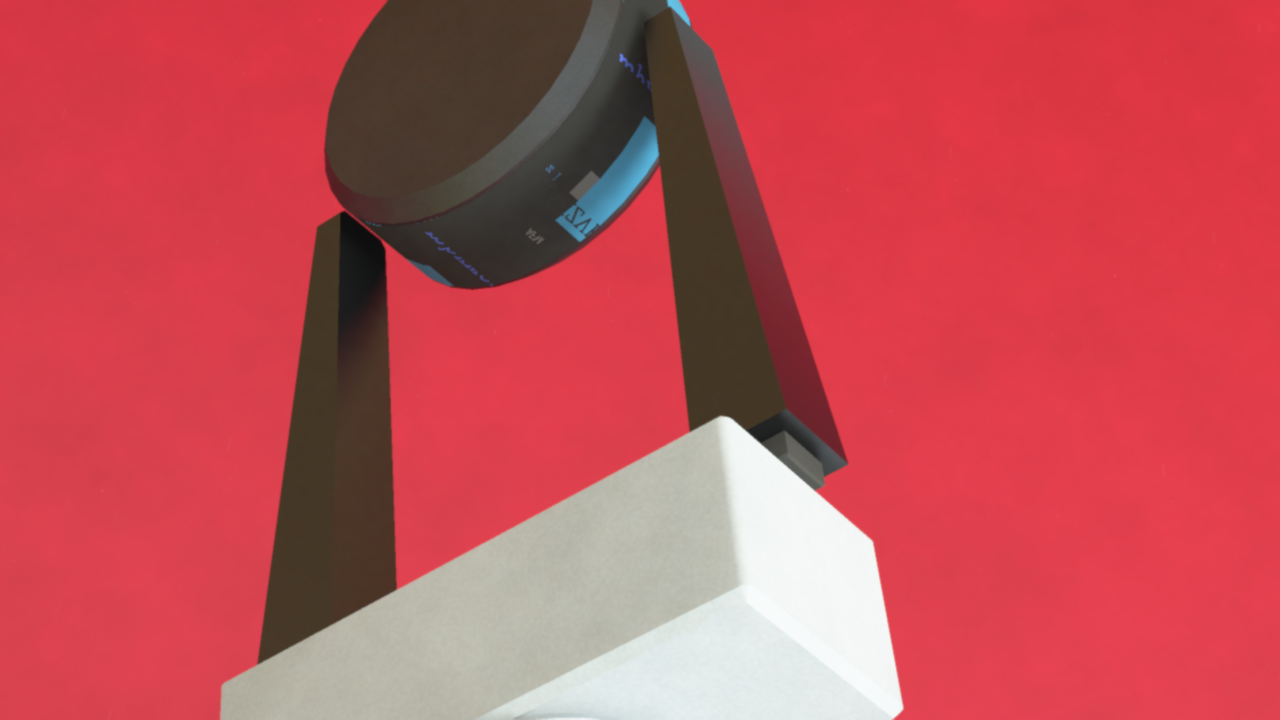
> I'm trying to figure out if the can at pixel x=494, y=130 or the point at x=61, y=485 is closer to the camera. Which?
can at pixel x=494, y=130
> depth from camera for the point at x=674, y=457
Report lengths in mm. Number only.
420
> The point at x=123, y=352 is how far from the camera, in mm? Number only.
1286
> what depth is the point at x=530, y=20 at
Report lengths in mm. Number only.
531
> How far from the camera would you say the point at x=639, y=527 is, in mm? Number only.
416
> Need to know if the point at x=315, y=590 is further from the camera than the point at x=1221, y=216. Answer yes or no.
no
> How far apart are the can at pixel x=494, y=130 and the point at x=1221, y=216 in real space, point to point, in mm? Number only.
967
